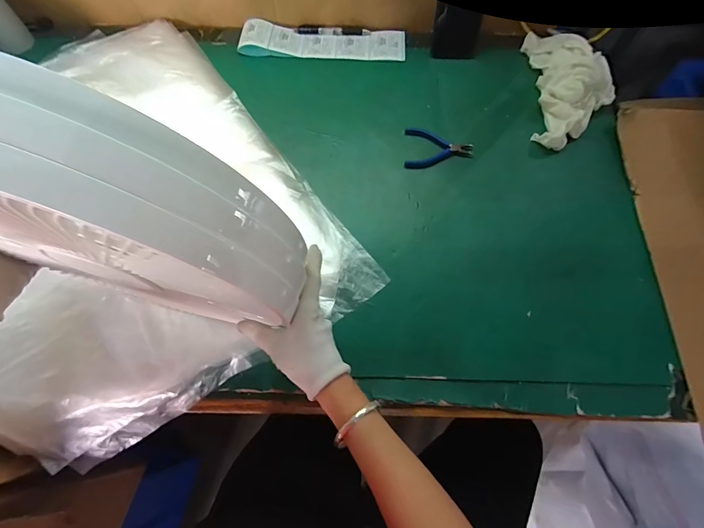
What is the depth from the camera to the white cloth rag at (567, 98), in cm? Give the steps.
Edges: (559, 33), (559, 150)
Real size across the view ~ 20.0 cm
Size in pixels = 150 - 33 = 117 px
Focal length ~ 370 px
Depth = focal length * real size / size in pixels = 370 * 20.0 / 117 = 63.2 cm
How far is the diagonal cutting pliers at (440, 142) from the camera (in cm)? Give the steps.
Edges: (404, 131), (471, 156)
Real size across the view ~ 11.8 cm
Size in pixels = sqrt((471 - 404)**2 + (156 - 131)**2) = 72 px
Depth = focal length * real size / size in pixels = 370 * 11.8 / 72 = 60.6 cm
